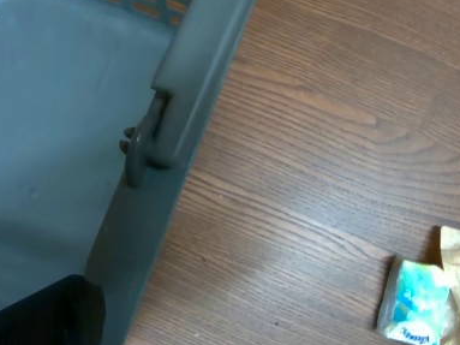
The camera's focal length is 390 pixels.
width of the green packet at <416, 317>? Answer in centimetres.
6.5 cm
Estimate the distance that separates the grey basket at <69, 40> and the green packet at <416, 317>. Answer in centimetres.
41.9 cm
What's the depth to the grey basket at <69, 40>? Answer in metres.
0.378 m
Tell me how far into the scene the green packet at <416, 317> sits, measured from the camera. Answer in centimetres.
34.8 cm
